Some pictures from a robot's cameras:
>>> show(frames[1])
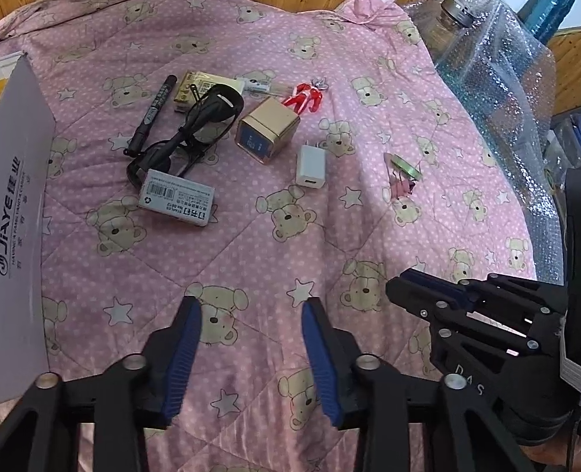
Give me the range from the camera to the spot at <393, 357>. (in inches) 12.1
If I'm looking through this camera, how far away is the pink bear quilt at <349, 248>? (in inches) 13.0
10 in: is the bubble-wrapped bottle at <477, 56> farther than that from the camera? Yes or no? yes
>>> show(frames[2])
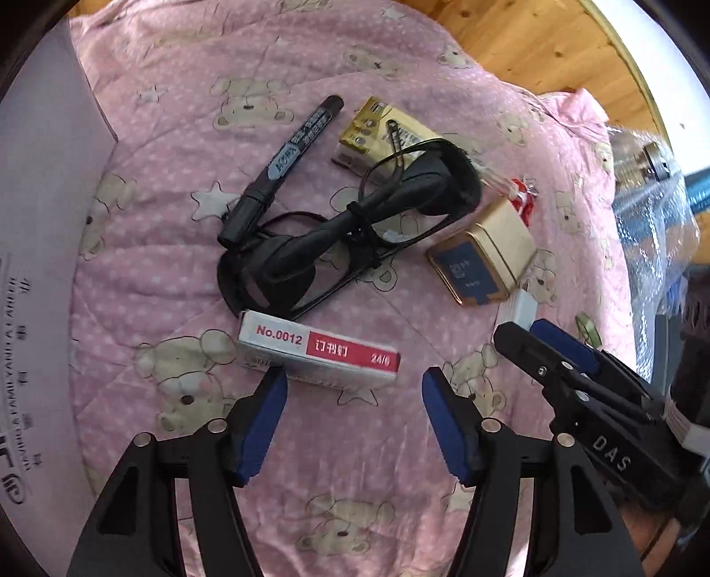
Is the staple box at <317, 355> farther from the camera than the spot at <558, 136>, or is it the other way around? spot at <558, 136>
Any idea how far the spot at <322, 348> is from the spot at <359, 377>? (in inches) 0.9
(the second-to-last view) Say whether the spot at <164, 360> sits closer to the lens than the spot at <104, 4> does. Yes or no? yes
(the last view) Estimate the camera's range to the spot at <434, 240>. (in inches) 6.8
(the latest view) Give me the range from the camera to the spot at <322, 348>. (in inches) 4.3
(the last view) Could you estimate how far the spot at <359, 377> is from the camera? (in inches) 4.6
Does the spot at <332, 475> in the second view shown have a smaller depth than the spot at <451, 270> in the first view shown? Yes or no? yes
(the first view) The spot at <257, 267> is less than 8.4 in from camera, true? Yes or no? no
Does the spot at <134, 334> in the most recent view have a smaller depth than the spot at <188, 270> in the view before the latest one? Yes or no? yes
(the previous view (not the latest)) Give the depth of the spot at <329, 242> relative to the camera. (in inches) 12.8
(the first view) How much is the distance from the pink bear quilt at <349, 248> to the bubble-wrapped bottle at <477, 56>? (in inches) 22.2
